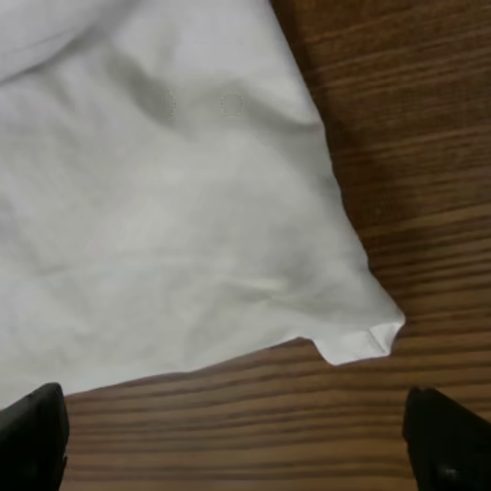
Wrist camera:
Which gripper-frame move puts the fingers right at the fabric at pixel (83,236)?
Left by 6.4 centimeters / up by 0.1 centimeters / forward by 8.8 centimeters.
